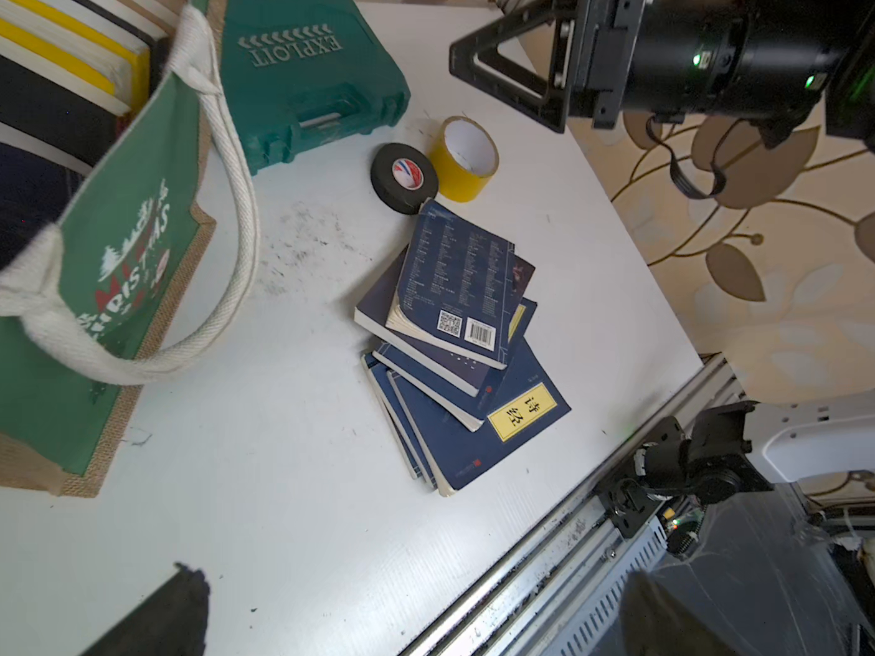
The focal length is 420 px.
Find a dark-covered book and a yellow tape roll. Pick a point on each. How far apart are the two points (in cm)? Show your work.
Dark-covered book: at (455, 304), depth ≈ 44.1 cm
Yellow tape roll: at (463, 157), depth ≈ 55.4 cm
Offset in the image plane ≈ 19.9 cm
Depth offset = 55.4 - 44.1 = 11.3 cm
Total distance = √(offset in the image plane² + depth offset²) = √(19.9² + 11.3²) = 22.9 cm
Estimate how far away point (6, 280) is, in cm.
13.5
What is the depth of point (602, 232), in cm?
68.3
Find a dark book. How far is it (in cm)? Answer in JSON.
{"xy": [459, 453], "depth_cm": 41.2}
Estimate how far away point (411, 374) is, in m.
0.414
